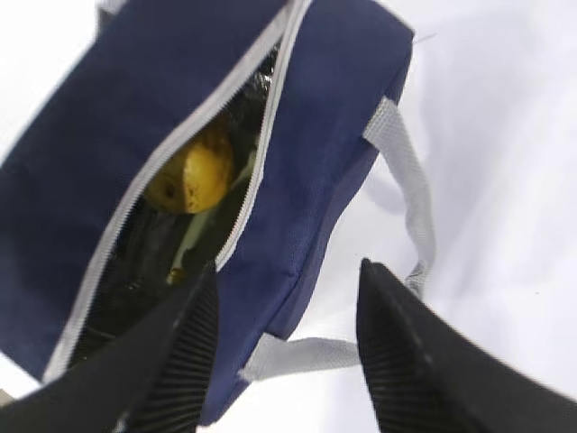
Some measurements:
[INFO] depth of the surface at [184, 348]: 0.088 meters.
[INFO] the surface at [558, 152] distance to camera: 0.403 meters.
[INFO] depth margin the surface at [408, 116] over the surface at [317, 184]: 0.234 meters.
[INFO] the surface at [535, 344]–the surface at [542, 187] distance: 0.137 meters.
